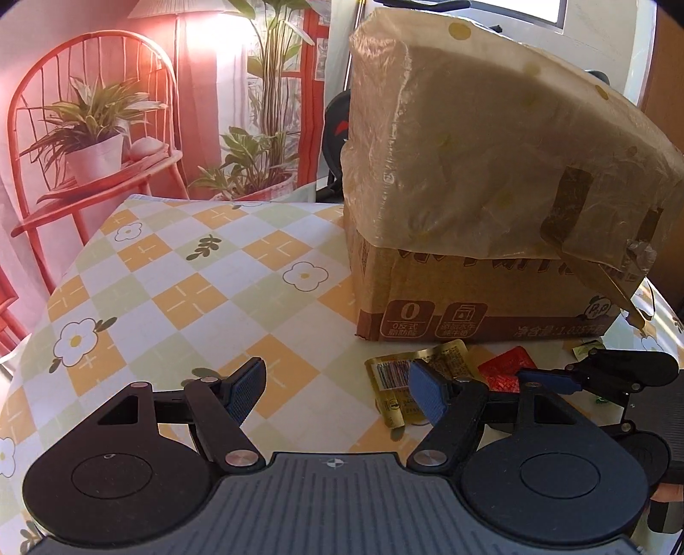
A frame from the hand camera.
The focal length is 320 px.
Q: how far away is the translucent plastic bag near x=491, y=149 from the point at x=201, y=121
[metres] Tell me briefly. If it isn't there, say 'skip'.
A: As the crow flies, the point at x=201, y=121 to the translucent plastic bag near x=491, y=149 is 0.749m.
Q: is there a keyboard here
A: no
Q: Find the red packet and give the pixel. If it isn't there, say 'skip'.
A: x=505, y=371
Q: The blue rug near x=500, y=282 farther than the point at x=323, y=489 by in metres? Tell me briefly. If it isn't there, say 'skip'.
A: skip
